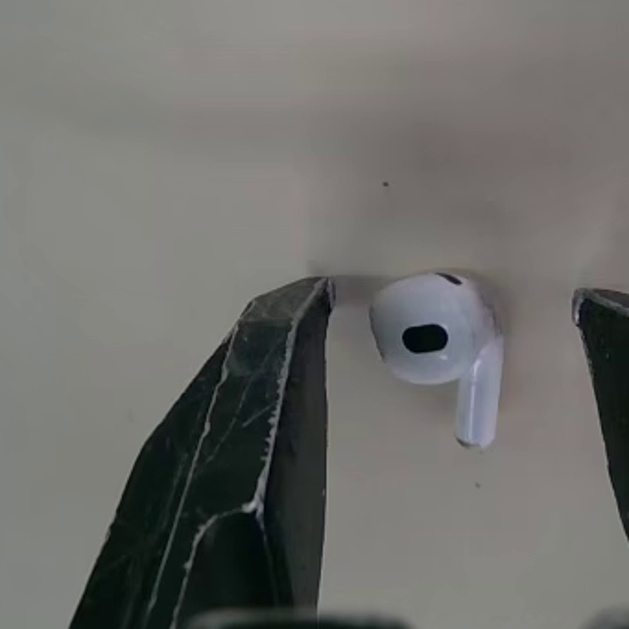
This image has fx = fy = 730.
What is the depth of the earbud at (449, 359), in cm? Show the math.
Real size: about 1.5 cm
Edges: (408, 381), (500, 334)
Size in the image = sqrt((500 - 408)^2 + (381 - 334)^2) = 103 px
Distance from the camera = focal length * real size / size in the image = 730 * 1.5 / 103 = 10.6 cm
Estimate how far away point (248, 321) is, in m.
0.082
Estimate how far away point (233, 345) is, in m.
0.078
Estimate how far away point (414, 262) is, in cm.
10.9
